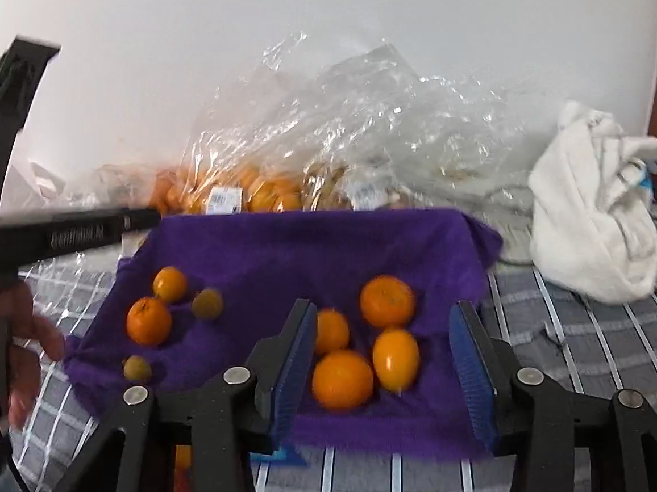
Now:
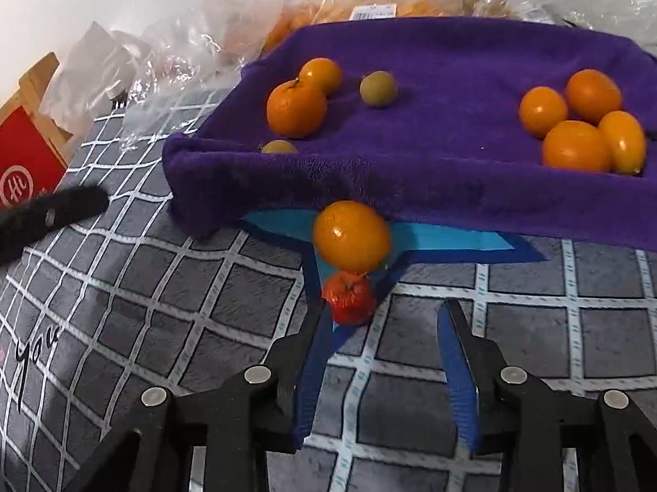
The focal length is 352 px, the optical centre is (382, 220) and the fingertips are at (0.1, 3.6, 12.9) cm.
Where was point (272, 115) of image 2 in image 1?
[131, 332]
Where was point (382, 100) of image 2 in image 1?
[209, 315]
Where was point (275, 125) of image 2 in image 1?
[134, 339]
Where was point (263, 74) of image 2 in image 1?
[130, 278]
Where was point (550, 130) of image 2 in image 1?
[322, 360]
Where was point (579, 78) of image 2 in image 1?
[372, 289]
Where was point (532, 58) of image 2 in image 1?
[354, 246]
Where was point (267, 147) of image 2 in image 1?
[127, 365]
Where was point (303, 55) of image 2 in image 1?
[160, 257]
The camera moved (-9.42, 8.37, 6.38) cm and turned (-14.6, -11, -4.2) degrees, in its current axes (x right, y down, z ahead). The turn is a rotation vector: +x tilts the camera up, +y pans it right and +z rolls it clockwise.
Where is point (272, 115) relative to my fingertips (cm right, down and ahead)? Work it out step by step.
Same point in image 1: (131, 332)
Lens distortion: too large to triangulate
Depth by eye ≈ 21.6 cm
Right of the camera ≈ -7.2 cm
Down from the camera ≈ -6.9 cm
From the fingertips = (right, down, depth) - fingertips = (-7.2, -6.9, 21.6) - (0.1, 3.6, 12.9) = (-7.3, -10.5, 8.7) cm
Between the fingers? no
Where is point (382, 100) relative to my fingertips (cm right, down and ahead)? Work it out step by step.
Same point in image 1: (209, 315)
Lens distortion: too large to triangulate
Depth by eye ≈ 23.3 cm
Right of the camera ≈ 0.0 cm
Down from the camera ≈ -8.3 cm
From the fingertips = (right, down, depth) - fingertips = (0.0, -8.3, 23.3) - (0.1, 3.6, 12.9) = (-0.1, -11.9, 10.4) cm
Between the fingers? no
